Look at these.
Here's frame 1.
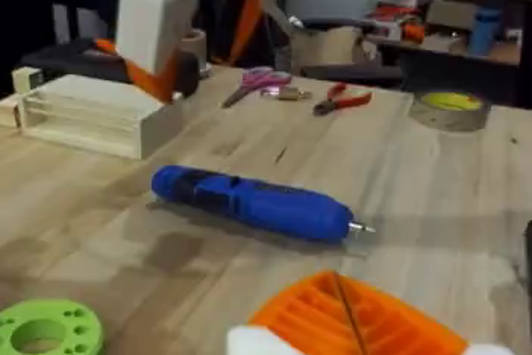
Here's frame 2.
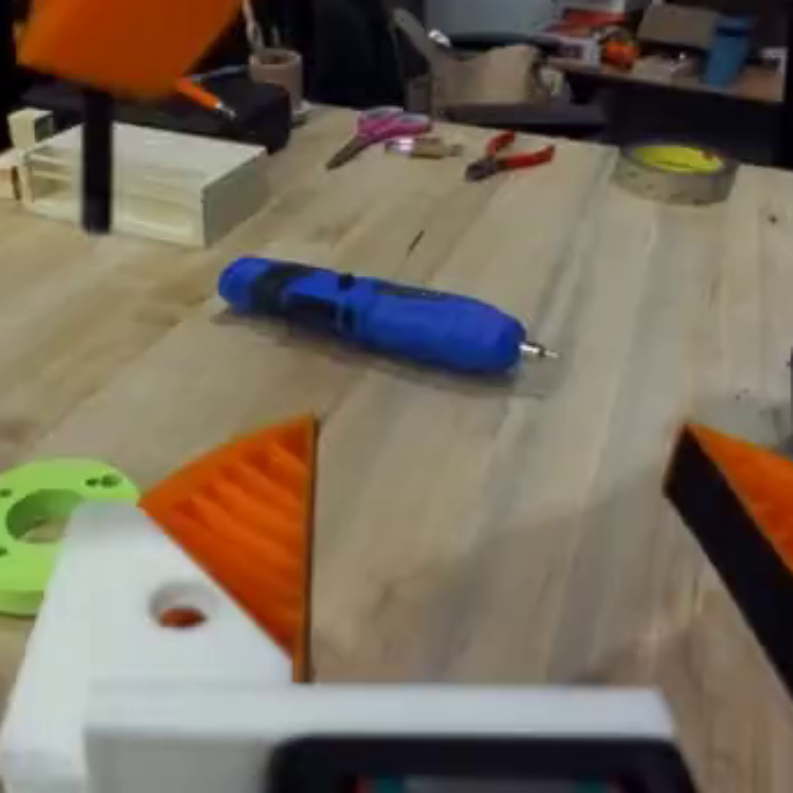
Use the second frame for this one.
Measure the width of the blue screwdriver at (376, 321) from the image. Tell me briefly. About 4.7 centimetres across.
